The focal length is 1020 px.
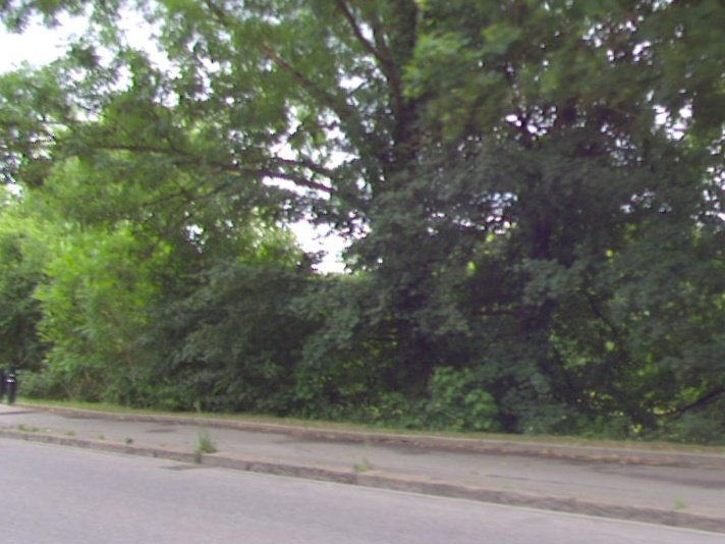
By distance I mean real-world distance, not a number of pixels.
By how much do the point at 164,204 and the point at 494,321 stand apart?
297 inches

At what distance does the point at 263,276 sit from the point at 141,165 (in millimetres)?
2781

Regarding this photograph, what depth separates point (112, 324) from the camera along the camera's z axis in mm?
23524

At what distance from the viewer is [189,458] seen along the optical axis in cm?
1328

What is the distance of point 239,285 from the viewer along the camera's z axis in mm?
17505

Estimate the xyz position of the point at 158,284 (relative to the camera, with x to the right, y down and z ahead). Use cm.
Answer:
(-395, 28, 2097)

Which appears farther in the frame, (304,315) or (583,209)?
(304,315)

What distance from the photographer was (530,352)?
15657mm

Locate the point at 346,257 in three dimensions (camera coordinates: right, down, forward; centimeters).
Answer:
(-23, -24, 1822)

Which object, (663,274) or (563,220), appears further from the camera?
(563,220)

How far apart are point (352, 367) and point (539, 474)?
751cm

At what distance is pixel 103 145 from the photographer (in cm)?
1866

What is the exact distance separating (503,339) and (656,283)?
439cm

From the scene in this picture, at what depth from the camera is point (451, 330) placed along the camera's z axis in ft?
48.4

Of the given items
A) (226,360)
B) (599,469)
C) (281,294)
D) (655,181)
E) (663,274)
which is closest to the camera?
(599,469)

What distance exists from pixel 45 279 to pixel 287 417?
1129cm

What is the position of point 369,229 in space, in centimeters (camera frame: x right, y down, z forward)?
(15, -70, 1789)

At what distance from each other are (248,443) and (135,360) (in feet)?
33.8

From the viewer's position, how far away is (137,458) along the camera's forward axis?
1369cm

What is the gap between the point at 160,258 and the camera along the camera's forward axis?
942 inches

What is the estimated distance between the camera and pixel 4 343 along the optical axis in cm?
2865

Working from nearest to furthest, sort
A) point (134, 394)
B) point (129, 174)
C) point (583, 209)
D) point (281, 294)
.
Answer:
1. point (583, 209)
2. point (281, 294)
3. point (129, 174)
4. point (134, 394)

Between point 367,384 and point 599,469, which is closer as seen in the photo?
point 599,469
